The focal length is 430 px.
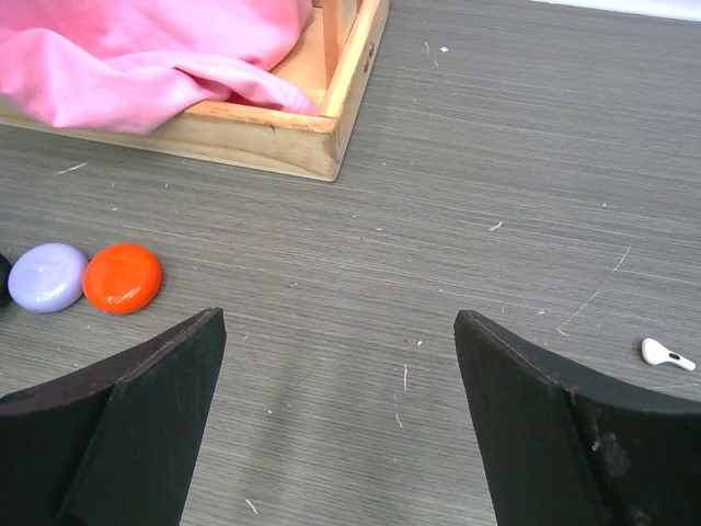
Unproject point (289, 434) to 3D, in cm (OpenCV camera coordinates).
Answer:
(-3.2, 9.7, 25.1)

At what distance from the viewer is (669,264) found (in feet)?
1.002

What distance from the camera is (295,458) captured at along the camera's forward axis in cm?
24.5

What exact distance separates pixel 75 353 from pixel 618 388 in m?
0.298

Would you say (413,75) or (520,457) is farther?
(413,75)

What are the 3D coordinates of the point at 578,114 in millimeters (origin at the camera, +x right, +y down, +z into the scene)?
(208, -136, 378)

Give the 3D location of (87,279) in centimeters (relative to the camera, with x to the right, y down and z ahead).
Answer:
(-16.8, 0.8, 27.8)

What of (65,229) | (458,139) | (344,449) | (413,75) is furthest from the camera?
(413,75)

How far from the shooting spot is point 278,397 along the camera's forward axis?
261 millimetres

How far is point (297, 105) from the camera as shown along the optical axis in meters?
0.323

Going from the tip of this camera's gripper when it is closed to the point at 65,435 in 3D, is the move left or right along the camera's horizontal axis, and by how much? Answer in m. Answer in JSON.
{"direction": "left", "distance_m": 0.041}

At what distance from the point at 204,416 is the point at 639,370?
268 mm

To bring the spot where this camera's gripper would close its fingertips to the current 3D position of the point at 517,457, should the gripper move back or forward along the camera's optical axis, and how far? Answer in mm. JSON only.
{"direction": "back", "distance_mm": 53}

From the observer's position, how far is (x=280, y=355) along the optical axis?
27.3 centimetres

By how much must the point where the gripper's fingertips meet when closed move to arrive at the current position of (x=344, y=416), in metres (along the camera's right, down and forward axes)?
(0.002, 0.071, 0.106)

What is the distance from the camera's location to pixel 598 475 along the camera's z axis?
66 mm

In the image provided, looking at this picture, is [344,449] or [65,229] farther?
[65,229]

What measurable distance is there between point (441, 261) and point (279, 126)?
0.485 ft

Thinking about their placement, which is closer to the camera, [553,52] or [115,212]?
[115,212]

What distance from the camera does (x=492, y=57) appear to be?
414 mm

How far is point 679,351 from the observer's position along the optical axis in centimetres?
27.5

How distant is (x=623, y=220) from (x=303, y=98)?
0.855ft

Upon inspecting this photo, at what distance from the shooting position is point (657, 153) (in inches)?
14.00

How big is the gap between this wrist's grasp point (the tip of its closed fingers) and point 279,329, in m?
0.140

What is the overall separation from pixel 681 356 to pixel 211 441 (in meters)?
0.298

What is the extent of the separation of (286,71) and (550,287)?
0.954 feet

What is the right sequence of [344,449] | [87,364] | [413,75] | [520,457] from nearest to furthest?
[520,457] < [344,449] < [87,364] < [413,75]
